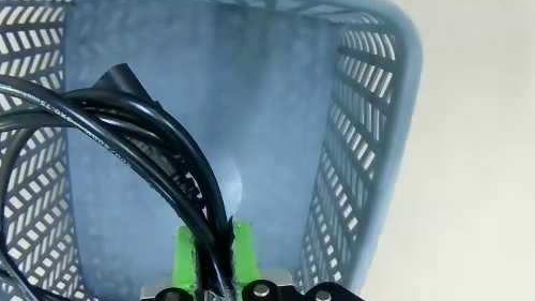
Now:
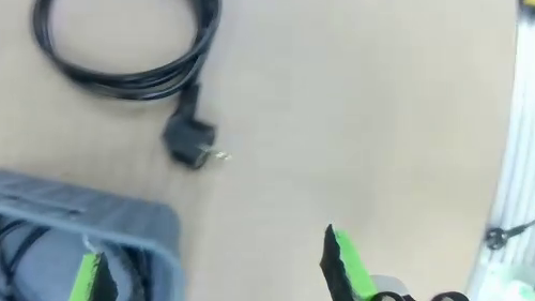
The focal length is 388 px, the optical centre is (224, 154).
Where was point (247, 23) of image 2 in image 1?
out of view
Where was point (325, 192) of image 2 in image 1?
[490, 3]
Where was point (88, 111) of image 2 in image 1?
out of view
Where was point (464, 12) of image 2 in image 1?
out of view
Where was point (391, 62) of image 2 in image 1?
out of view
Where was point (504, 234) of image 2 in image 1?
out of view
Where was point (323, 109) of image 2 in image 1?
out of view
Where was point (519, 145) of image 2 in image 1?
out of view
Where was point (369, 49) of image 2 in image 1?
out of view
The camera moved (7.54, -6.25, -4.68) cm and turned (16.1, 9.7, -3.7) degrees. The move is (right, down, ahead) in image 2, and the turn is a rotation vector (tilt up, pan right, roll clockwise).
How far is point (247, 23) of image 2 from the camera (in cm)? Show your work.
In image 1: out of view, so can't triangulate
Estimated depth ≈ 31.2 cm
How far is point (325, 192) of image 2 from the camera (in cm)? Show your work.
In image 1: (490, 3)
Lens distortion: too large to triangulate
Estimated depth ≈ 32.8 cm
